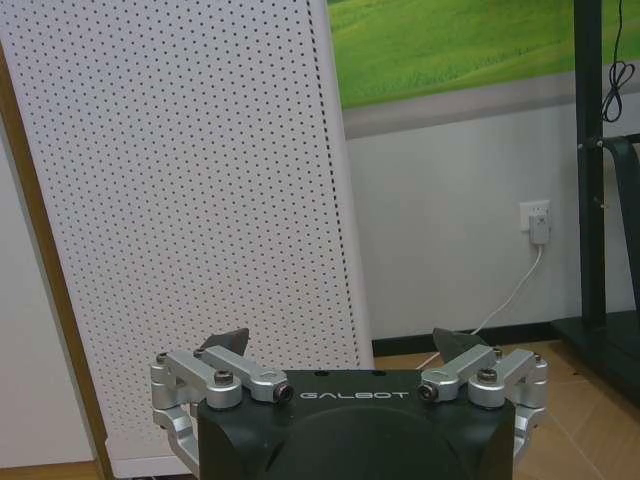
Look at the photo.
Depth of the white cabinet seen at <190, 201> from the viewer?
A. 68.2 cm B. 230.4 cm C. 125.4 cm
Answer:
A.
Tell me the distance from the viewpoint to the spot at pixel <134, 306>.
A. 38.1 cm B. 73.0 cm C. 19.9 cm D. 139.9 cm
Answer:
B.
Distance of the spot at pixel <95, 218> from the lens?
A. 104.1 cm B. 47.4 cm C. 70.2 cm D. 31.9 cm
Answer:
C.
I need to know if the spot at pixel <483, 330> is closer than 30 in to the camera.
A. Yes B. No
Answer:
B.
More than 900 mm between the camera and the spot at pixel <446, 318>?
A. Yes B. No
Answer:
A.
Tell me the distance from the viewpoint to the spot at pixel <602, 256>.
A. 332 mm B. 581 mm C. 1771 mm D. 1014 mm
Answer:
D.
